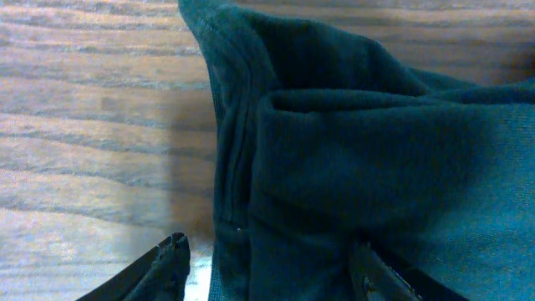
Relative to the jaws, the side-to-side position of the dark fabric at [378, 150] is four centimetres right.
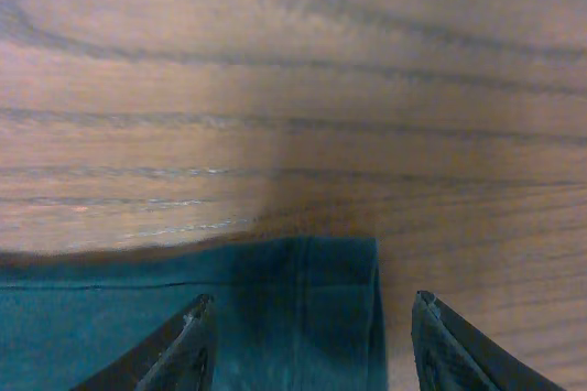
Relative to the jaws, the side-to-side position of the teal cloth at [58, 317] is eight centimetres left.
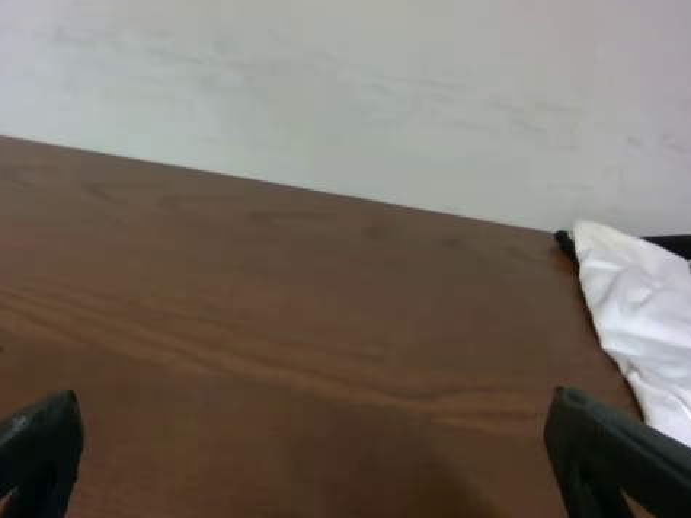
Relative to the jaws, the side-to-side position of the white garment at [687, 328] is thirty-one centimetres right.
